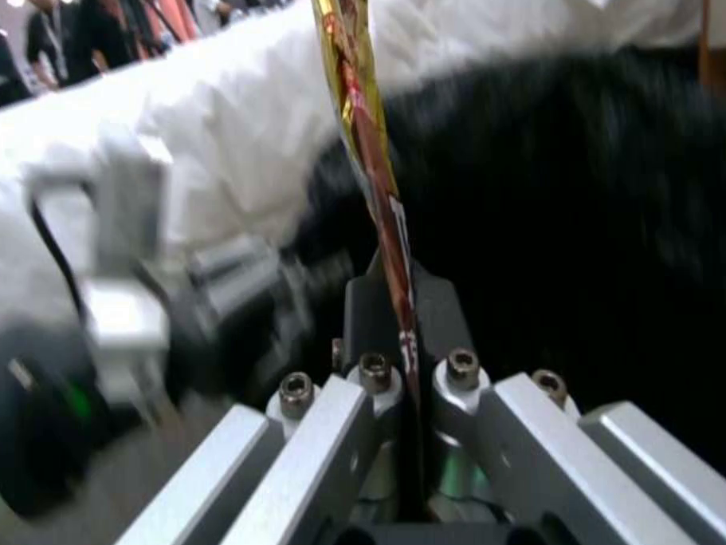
**Question:** From the camera's point of view, is the point at column 280, row 87 more than 80 cm away? (Y/N)
**Answer:** N

**Question:** Is the point at column 174, row 335 more than 40 cm from where the picture was taken? (Y/N)
**Answer:** N

**Question:** Tell me whether the point at column 140, row 90 is closer to the camera than the point at column 649, row 16. (Y/N)
**Answer:** Y

**Question:** Depth of the point at column 711, row 75 from the viewer, in cm?
**Answer:** 81.2 cm

